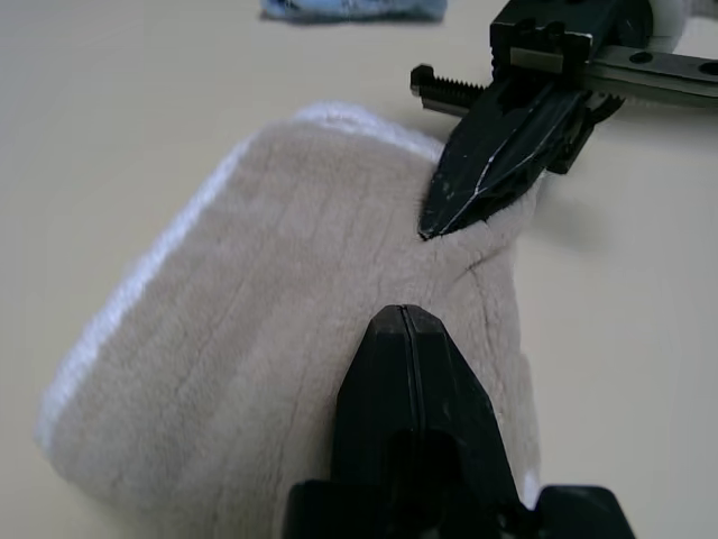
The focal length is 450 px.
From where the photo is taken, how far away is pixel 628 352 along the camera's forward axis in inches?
6.41

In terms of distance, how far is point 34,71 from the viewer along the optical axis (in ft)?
1.019

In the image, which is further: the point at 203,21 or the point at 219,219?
the point at 203,21

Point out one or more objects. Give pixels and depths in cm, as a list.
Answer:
- towel (247, 302): 17.4 cm

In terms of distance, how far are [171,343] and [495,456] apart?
11.9 cm

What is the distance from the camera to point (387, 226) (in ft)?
0.664

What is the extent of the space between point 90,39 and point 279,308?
31.3cm

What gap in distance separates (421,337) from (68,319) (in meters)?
0.143

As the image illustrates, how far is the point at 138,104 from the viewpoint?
0.910 ft

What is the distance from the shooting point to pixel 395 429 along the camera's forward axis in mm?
96

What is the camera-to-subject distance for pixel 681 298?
6.98 inches

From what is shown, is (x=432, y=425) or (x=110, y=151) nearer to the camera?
(x=432, y=425)

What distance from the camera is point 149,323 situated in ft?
0.542

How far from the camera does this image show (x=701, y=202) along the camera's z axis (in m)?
0.212

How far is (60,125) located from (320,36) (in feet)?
0.616

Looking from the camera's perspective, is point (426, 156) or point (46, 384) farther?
point (426, 156)

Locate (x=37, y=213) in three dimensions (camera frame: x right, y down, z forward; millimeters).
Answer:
(-159, -29, 216)

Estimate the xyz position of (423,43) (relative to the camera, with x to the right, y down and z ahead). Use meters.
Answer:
(0.047, -0.166, 0.318)
